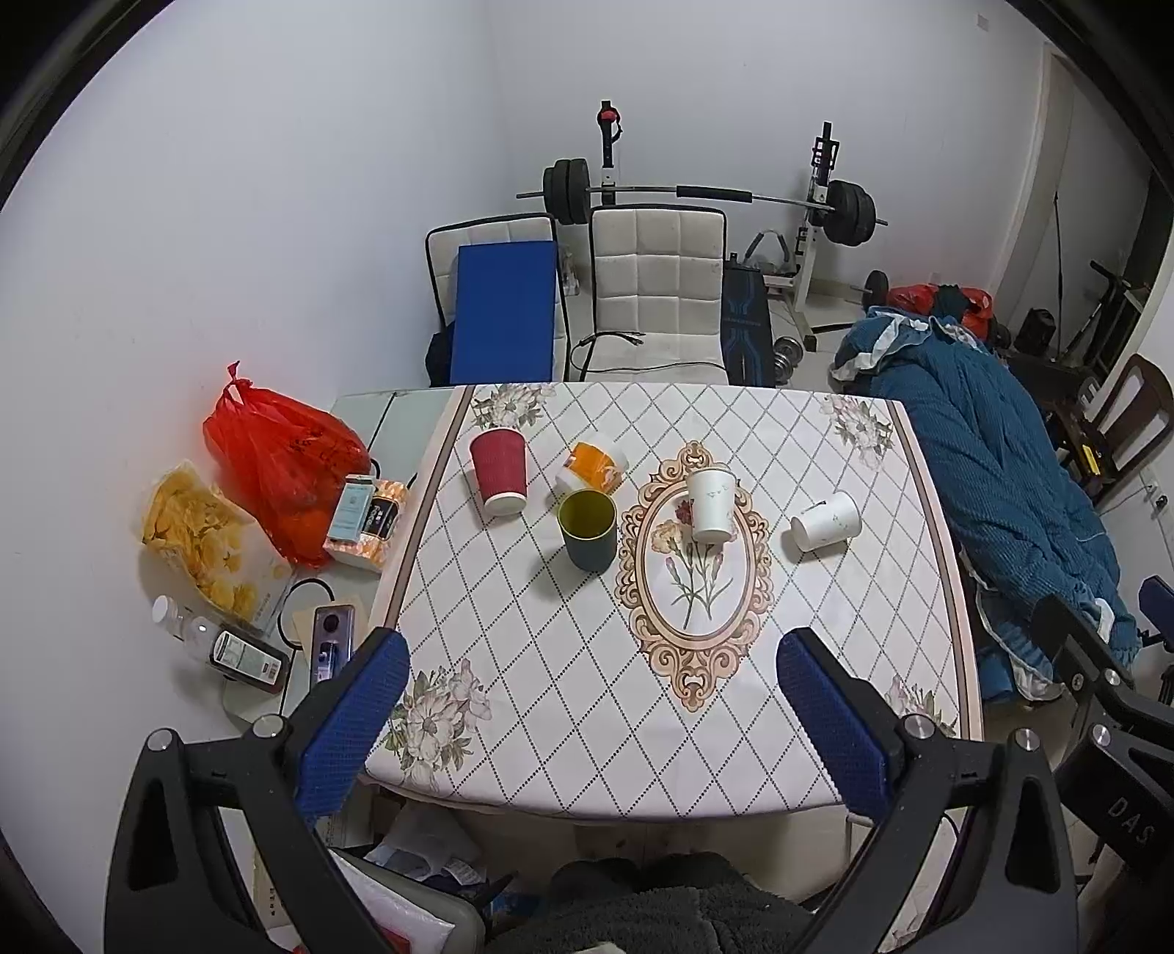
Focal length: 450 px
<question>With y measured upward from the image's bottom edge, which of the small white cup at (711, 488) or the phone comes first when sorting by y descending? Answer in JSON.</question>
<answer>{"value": "the small white cup"}</answer>
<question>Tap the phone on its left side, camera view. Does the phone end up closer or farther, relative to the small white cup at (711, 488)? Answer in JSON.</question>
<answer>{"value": "closer"}</answer>
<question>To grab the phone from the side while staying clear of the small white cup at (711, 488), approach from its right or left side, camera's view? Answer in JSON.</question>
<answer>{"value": "left"}</answer>
